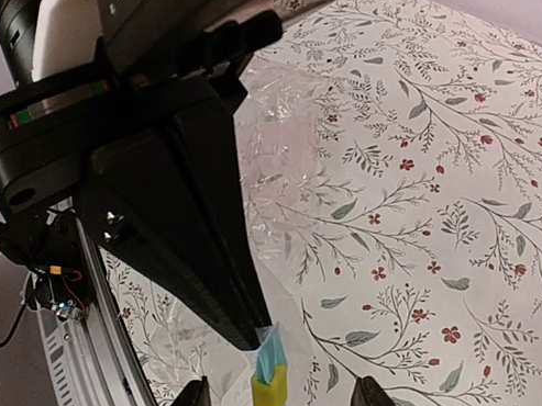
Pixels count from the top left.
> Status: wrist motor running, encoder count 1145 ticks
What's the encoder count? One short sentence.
The encoder count is 1145 ticks.
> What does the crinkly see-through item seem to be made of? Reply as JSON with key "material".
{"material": "plastic"}
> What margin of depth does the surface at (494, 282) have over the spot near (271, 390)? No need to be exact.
21 cm
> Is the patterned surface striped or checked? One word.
Floral
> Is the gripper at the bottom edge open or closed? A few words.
Open, with its tips apart.
